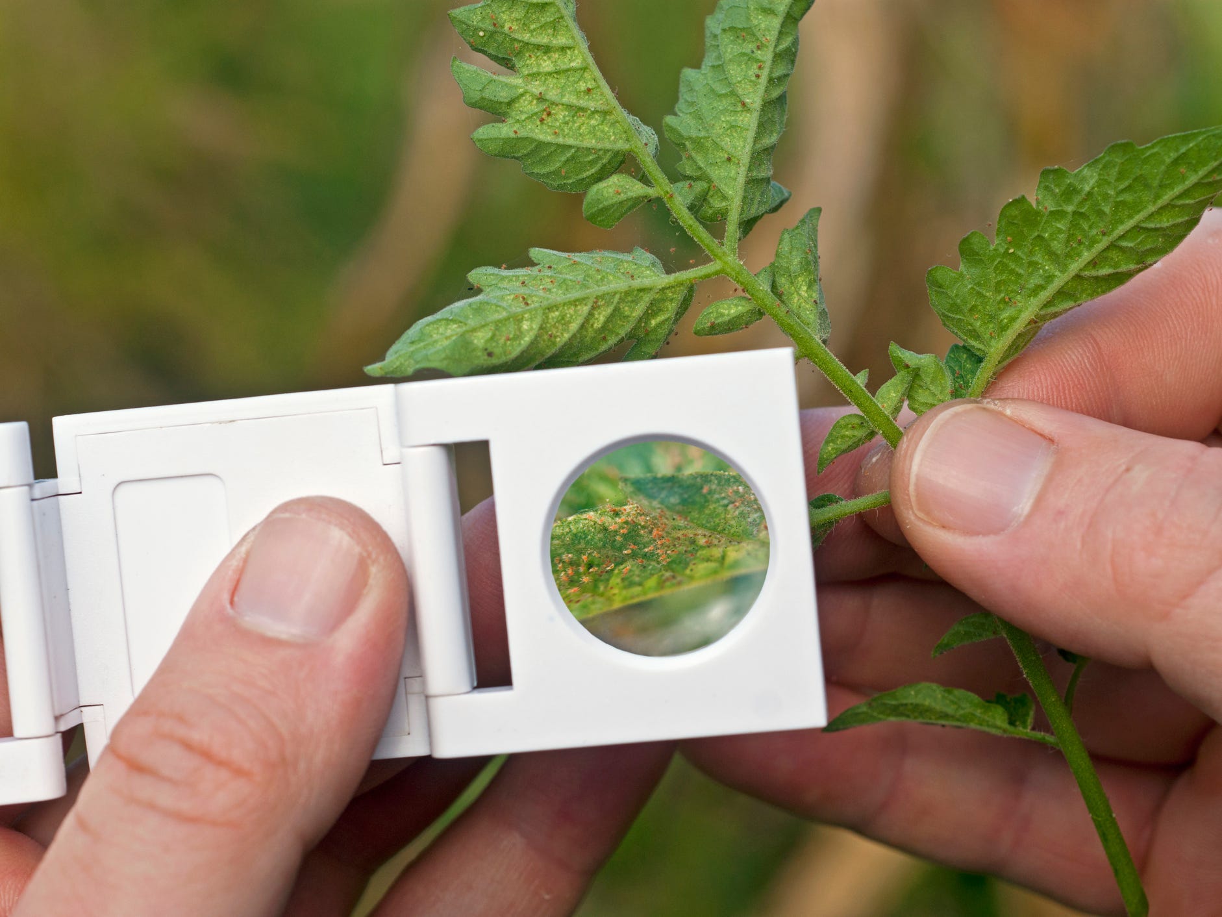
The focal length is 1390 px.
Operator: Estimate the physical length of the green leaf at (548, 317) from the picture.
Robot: I'd put the green leaf at (548, 317) at 37 millimetres.
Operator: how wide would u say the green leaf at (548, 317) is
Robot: I'd put it at 13 millimetres.
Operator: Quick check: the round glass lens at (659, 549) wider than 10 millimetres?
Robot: Yes
